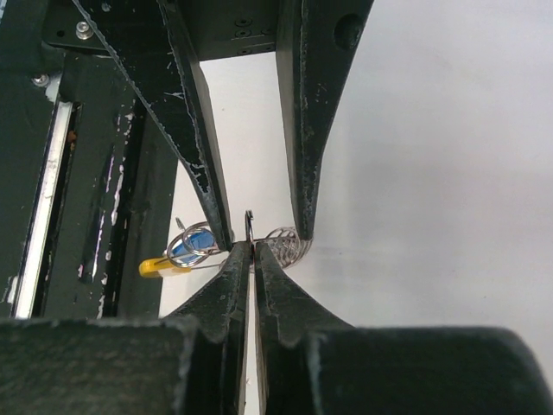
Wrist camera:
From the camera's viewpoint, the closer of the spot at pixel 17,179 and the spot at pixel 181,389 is the spot at pixel 181,389.
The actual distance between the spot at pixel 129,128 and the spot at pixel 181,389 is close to 294mm.
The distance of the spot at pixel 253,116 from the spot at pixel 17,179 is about 189mm.
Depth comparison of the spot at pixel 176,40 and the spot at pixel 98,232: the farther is the spot at pixel 98,232.
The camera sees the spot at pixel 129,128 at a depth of 291mm.
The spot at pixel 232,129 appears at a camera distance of 308mm.
